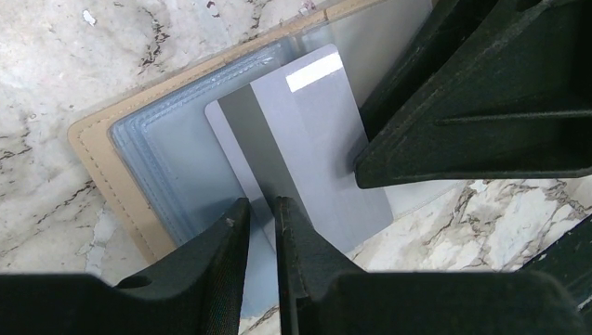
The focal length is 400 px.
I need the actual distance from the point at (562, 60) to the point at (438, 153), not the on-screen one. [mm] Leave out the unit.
49
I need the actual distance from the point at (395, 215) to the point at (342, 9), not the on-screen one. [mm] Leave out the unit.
95
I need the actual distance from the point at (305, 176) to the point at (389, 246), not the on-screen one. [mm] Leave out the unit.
74
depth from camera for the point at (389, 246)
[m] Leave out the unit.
0.205
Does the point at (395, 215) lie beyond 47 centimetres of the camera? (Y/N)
N
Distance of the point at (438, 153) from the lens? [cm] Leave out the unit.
14.9
